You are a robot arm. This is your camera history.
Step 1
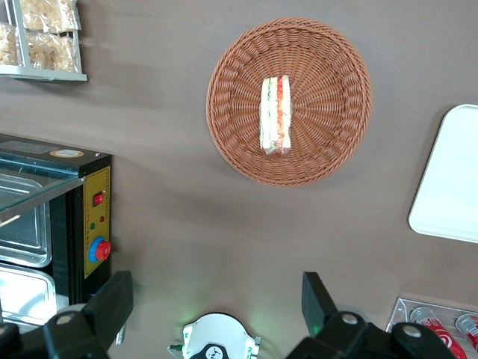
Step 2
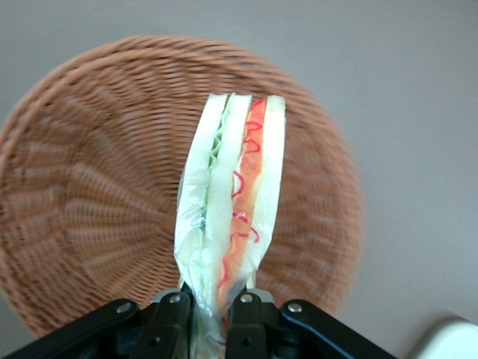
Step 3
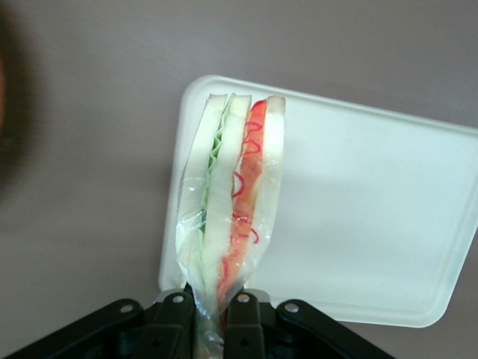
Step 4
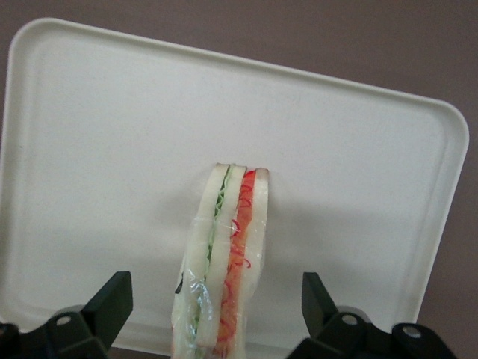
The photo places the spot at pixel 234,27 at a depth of 0.235 metres.
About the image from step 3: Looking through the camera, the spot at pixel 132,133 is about 0.307 metres away.
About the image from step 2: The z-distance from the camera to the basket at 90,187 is 0.260 metres.
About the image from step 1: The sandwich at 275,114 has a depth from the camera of 0.492 metres.
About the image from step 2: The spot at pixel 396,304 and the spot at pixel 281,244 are 0.151 metres apart.
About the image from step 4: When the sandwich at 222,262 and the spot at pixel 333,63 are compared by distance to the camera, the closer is the sandwich at 222,262.
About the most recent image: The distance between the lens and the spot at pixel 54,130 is 0.242 metres.
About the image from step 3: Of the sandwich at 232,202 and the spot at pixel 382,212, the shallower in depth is the sandwich at 232,202.
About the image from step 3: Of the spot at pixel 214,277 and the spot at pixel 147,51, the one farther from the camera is the spot at pixel 147,51.
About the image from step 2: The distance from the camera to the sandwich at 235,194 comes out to 0.130 metres.
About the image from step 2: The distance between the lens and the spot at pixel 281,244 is 0.278 metres.
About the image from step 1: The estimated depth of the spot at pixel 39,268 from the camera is 0.619 metres.
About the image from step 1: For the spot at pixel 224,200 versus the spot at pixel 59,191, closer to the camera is the spot at pixel 59,191.
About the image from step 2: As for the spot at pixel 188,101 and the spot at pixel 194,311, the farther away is the spot at pixel 188,101.
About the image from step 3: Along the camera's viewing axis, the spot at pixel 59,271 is 0.334 metres out.
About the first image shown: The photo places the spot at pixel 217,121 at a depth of 0.551 metres.
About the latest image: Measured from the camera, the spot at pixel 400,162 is 0.252 metres away.
